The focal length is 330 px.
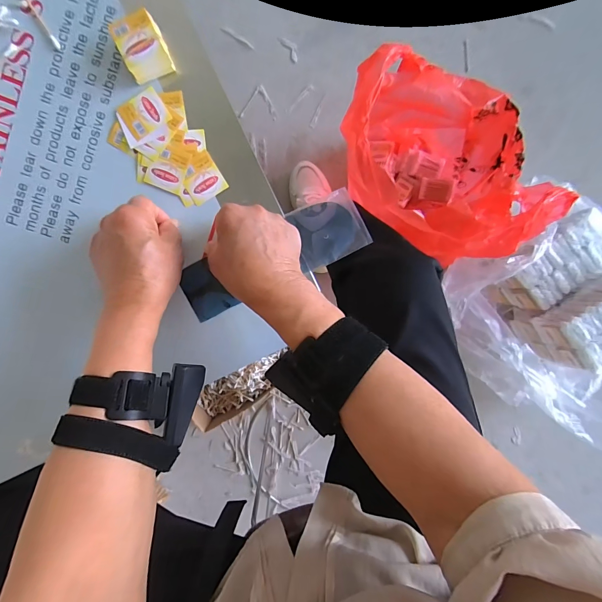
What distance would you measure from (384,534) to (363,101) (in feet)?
1.818

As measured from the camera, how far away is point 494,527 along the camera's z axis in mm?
184

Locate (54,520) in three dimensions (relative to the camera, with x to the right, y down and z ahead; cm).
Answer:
(-15.3, 13.6, 20.4)

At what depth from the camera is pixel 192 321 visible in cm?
35.7

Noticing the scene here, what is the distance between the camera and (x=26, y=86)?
0.333 m

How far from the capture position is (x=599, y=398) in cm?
85.4

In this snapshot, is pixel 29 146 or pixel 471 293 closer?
pixel 29 146

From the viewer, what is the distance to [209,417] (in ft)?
2.651

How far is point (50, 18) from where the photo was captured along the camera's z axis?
32.6 centimetres

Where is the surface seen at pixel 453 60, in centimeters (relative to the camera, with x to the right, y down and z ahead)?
(36.6, -57.7, 78.8)

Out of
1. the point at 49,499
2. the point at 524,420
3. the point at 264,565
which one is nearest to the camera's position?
the point at 49,499

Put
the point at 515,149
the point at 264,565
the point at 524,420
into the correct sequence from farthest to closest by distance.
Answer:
the point at 524,420 > the point at 515,149 > the point at 264,565

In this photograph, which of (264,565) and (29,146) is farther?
(29,146)

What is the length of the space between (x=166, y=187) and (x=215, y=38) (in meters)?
0.626

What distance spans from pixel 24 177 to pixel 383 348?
398 millimetres

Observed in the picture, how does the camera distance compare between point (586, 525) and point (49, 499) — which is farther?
point (586, 525)

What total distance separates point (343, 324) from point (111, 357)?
0.181 m

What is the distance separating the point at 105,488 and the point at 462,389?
12.69 inches

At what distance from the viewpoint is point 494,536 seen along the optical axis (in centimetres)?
18.2

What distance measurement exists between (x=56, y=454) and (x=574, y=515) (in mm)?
1179

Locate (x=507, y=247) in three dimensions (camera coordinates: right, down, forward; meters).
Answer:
(0.335, -0.088, 0.534)

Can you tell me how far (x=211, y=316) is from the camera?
36.0 cm

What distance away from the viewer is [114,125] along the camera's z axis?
336 millimetres
